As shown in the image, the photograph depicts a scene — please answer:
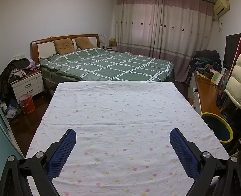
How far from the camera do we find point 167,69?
64.47 inches

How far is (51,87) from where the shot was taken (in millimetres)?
1577

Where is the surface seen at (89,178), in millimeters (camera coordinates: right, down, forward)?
(-67, 173, 198)

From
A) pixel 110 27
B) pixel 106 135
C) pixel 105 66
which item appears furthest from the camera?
pixel 110 27

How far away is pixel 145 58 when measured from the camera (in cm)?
214.7

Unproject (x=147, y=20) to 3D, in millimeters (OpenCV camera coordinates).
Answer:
(753, -2164, 2662)

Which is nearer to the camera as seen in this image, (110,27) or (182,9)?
(182,9)

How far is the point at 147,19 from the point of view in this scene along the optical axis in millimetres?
2636

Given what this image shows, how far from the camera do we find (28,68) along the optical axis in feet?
4.55

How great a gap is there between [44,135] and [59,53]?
2140 millimetres

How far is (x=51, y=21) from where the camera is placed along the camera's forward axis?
1.67 metres

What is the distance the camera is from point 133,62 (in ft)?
6.17

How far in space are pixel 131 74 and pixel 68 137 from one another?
1.20m

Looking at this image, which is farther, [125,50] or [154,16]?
[125,50]

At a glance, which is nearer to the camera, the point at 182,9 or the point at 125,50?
the point at 182,9

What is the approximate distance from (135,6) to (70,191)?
12.475 ft

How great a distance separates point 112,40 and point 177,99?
3.47m

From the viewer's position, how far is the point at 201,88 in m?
1.16

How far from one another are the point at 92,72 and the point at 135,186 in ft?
4.21

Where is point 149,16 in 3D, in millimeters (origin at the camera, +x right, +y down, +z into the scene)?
(805, -2269, 2568)

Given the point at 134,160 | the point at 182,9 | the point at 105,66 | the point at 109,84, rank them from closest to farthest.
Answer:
the point at 134,160 → the point at 109,84 → the point at 105,66 → the point at 182,9

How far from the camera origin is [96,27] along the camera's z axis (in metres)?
2.80

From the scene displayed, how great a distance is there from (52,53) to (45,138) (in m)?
2.25
